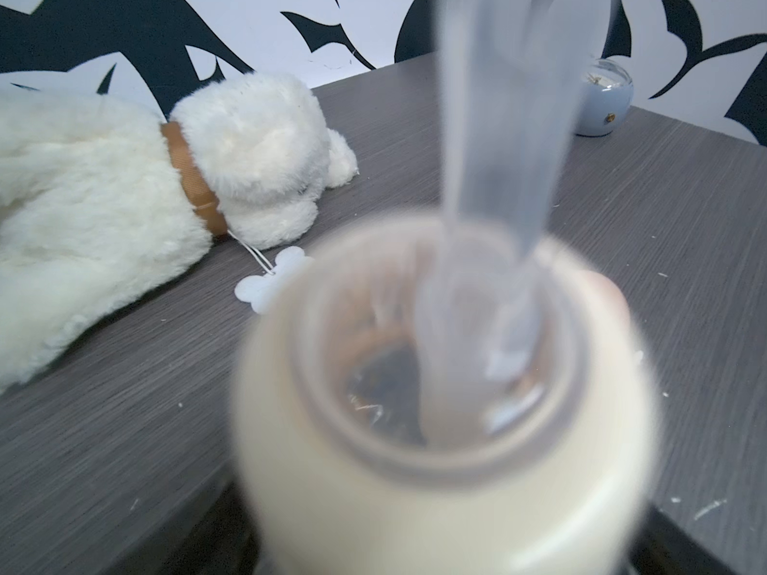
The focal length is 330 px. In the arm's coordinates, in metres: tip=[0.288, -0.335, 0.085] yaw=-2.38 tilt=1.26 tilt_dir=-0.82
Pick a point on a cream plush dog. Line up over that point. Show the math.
Cream plush dog: at (69, 225)
Going straight down, the gripper lands at: (404, 515)
Error right in the picture ≈ -0.174 m
Error up in the picture ≈ 0.101 m
Picture right, in the arm's axes = (cos(yaw), sin(yaw)) = (cos(-2.38), sin(-2.38)) = (-0.724, -0.690)
Picture up, in the arm's axes = (-sin(yaw), cos(yaw)) = (0.690, -0.724)
Move = error right × picture right + error up × picture up = -0.174 × (-0.724, -0.690) + 0.101 × (0.690, -0.724) = (0.196, 0.047) m
Target = tip + move = (0.288, -0.335) + (0.196, 0.047) = (0.484, -0.288) m
Length of the move = √(0.196² + 0.047²) = 0.202 m
Already lined up (within 0.02 m)? 0.202 ≥ 0.02, so no
